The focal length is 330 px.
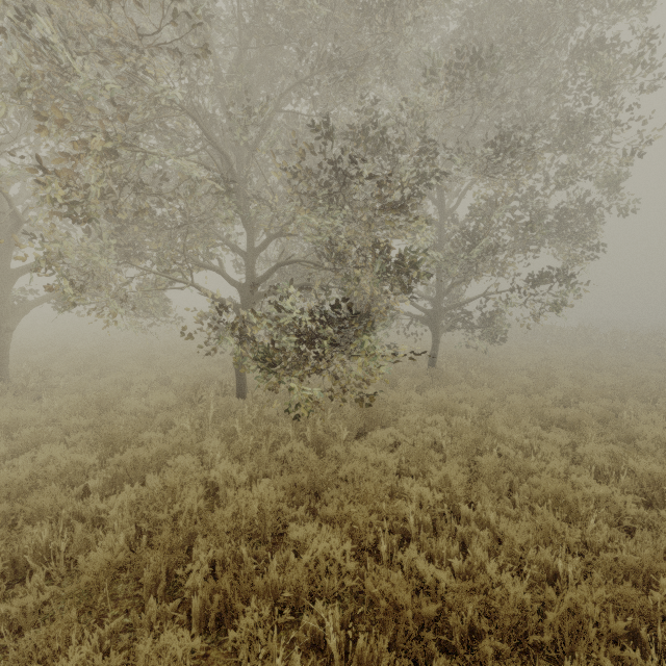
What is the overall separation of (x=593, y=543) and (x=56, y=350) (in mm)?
18249

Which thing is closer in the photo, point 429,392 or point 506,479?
point 506,479

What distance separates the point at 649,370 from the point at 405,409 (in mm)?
13689

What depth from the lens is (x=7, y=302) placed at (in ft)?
29.0

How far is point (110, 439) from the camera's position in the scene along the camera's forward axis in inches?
229

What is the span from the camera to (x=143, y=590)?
3572 millimetres

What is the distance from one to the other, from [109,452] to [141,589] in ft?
11.1

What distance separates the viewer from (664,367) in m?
15.7

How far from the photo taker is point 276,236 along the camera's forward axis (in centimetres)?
850

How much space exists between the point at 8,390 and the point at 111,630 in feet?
26.4

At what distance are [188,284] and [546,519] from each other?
7.78m

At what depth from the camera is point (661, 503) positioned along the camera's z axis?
5.12 meters

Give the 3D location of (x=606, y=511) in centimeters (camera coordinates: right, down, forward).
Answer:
(403, 263, 491)

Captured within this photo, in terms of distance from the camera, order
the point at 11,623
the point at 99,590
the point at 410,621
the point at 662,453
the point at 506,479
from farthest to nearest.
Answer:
the point at 662,453
the point at 506,479
the point at 99,590
the point at 11,623
the point at 410,621

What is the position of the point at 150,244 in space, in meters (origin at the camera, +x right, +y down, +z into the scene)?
(-3.66, -1.78, 6.68)

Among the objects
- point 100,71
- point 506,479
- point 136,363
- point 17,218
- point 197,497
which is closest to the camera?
point 197,497

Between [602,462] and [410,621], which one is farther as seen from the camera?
[602,462]

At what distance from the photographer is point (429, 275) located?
23.1 ft

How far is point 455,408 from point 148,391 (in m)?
8.55

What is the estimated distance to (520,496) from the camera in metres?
5.15

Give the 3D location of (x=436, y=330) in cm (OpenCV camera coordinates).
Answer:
(398, -10, 1281)

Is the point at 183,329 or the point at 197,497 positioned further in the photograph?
the point at 183,329

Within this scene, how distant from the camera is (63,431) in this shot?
22.7ft
